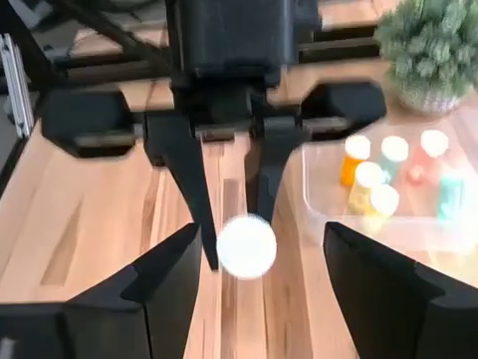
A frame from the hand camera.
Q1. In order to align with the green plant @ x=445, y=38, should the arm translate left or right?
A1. Right.

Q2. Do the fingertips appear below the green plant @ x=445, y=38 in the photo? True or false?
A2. True.

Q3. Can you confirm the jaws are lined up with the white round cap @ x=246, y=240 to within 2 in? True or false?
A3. True.

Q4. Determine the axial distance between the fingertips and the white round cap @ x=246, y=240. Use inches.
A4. 1.1 in.

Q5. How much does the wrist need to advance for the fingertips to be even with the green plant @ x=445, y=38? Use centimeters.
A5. 28.8 cm.

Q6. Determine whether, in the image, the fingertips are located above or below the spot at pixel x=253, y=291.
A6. Above.

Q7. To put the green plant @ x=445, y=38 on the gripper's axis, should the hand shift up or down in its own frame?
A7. Up.

